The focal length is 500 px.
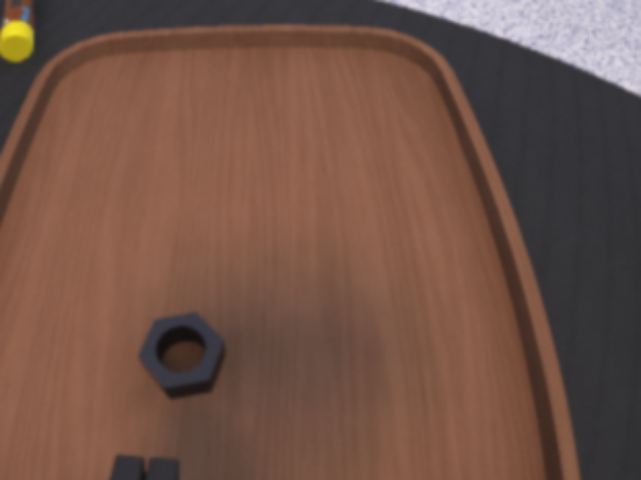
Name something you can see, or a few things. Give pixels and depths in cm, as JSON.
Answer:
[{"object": "nut", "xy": [172, 336], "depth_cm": 12.6}, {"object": "tray", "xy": [322, 307], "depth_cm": 14.2}, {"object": "marker", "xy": [19, 11], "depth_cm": 20.5}]

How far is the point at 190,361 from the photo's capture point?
0.128 m

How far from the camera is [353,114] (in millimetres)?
192

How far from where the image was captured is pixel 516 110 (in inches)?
8.29

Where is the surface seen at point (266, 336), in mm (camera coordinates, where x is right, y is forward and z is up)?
(-14, 135, -26)

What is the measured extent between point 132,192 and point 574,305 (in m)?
0.154

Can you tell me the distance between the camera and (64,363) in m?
0.122

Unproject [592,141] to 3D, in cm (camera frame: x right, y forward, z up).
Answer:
(12.6, 20.6, 4.3)

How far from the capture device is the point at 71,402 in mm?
116

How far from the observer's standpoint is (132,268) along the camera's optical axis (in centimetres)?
14.3

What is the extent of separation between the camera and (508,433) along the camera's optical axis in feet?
0.412

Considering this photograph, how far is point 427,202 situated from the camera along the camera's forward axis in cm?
16.9
